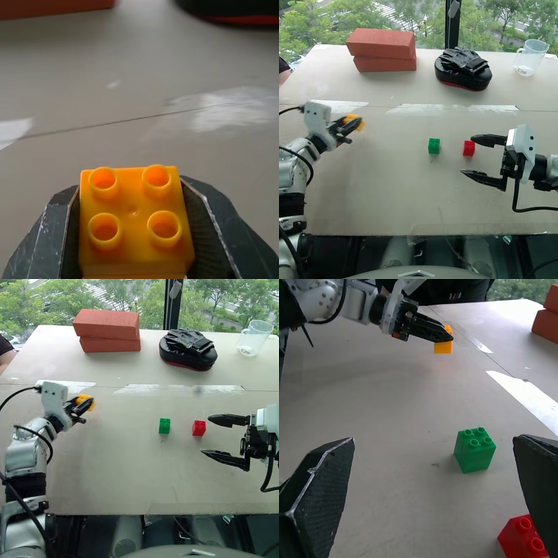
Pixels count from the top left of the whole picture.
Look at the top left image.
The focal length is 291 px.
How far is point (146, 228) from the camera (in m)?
0.08
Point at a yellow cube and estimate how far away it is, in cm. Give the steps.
Position in the image: (134, 228)
Endpoints: (80, 232), (189, 230)
Apparent size = sqrt((189 - 80)^2 + (232 - 230)^2) = 109 px
Actual size: about 3.1 cm
Distance = focal length * actual size / apparent size = 291 * 3.1 / 109 = 8.3 cm
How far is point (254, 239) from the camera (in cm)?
6.4
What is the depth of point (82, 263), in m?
0.08
